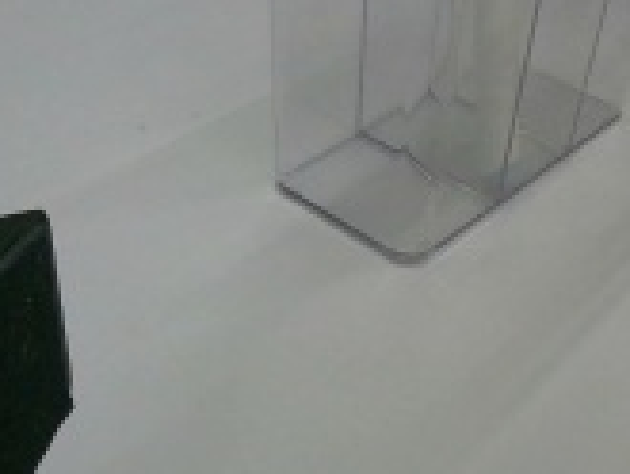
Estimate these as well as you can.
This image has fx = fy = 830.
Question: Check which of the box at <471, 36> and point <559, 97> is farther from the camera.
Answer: point <559, 97>

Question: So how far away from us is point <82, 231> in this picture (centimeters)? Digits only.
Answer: 25.7

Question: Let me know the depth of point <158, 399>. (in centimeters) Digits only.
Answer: 20.5

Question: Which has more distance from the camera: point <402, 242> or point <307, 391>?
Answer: point <402, 242>

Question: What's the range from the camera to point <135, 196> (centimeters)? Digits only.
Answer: 27.1

